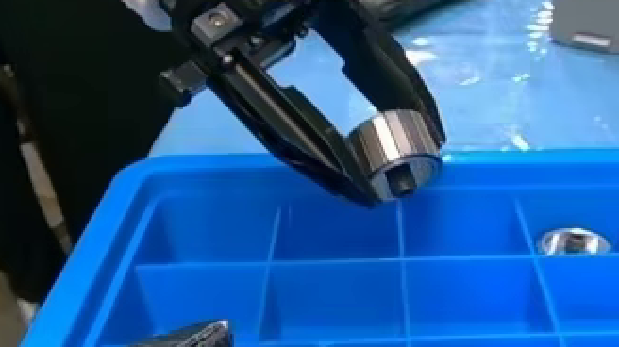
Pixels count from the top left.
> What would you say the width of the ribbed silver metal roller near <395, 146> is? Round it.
Width-wise, the ribbed silver metal roller near <395, 146> comes in at 1 inch.
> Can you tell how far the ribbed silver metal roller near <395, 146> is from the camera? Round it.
The depth of the ribbed silver metal roller near <395, 146> is 10 inches.
